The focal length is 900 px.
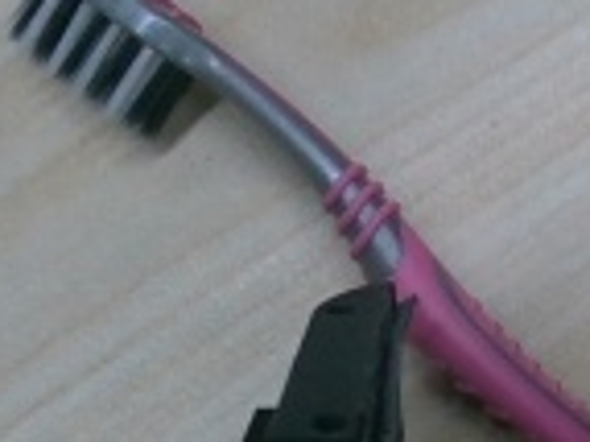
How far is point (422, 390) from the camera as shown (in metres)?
0.123

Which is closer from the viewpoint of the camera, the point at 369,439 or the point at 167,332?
the point at 369,439

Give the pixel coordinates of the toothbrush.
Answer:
(406, 266)

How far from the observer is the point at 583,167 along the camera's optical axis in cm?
12.6

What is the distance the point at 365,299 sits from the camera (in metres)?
0.095

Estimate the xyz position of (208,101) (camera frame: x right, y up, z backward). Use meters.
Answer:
(-0.012, 0.018, -0.141)

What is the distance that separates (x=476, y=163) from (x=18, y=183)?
6.9 cm

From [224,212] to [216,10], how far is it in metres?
0.032

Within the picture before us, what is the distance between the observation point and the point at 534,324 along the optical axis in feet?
0.400

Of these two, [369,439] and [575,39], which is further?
[575,39]

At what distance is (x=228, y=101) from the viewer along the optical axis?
0.442 ft

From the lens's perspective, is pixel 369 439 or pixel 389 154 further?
pixel 389 154

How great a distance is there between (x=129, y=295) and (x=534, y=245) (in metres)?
0.059

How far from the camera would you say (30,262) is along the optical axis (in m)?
0.140

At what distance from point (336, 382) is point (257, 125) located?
0.215 feet

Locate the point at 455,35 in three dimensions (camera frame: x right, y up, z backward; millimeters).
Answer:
(25, 28, -135)

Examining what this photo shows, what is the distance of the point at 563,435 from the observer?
0.367ft

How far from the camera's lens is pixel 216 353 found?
13.1 cm
